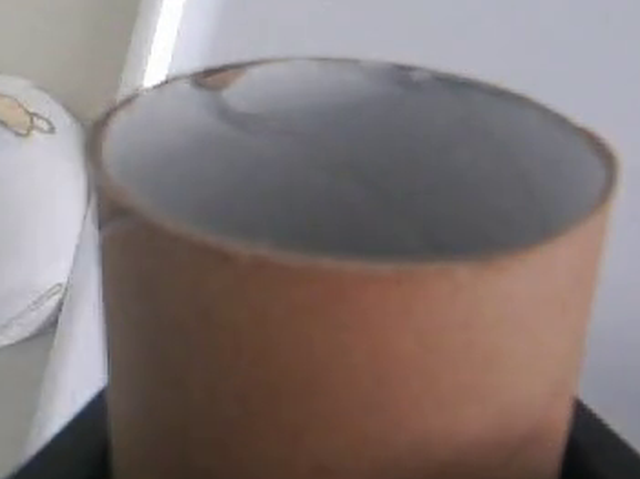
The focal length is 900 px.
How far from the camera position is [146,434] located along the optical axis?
7.8 cm

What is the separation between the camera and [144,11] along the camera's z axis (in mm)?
239

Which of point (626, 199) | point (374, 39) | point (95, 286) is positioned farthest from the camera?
point (95, 286)

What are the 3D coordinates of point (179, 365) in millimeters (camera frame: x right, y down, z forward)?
(-11, 10, 71)

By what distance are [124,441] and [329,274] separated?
0.105 ft

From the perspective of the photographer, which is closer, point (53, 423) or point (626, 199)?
point (626, 199)

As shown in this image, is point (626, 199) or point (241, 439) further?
point (626, 199)

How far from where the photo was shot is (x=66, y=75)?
0.263 meters

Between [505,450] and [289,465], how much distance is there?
0.063 feet

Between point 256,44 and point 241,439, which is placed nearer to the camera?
point 241,439

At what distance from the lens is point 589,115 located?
0.671 feet

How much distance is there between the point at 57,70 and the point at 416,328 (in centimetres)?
22.3

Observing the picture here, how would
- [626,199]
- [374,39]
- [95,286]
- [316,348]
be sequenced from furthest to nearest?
[95,286]
[374,39]
[626,199]
[316,348]

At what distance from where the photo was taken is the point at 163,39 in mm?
240

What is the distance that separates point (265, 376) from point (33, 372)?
21.9 centimetres

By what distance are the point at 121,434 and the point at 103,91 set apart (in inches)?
7.44

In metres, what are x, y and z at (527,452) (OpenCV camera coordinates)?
(0.018, 0.019, 0.080)

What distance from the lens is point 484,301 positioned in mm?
67

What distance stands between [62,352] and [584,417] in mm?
184

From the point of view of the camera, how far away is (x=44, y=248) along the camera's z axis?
244 mm

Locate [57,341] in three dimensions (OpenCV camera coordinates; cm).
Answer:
(-7.5, 2.9, 26.0)

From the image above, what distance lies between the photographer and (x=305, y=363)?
0.066 meters

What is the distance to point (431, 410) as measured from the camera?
7.0 centimetres
